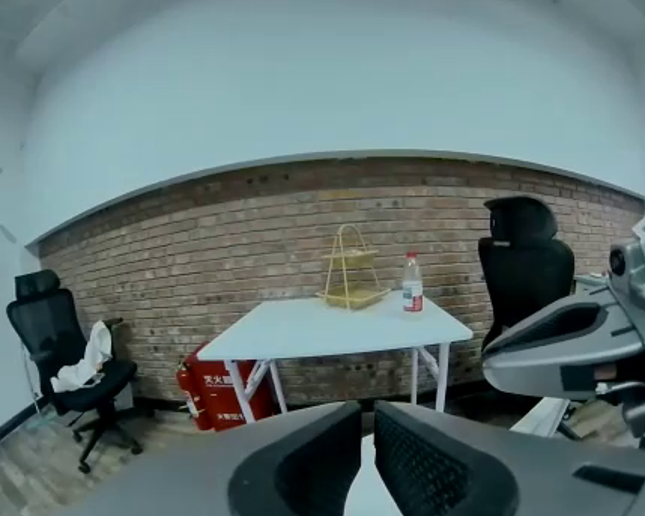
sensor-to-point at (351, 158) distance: 1.08 meters
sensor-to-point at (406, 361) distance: 1.13 meters
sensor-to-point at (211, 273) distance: 1.20 meters
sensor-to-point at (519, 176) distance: 0.98 meters
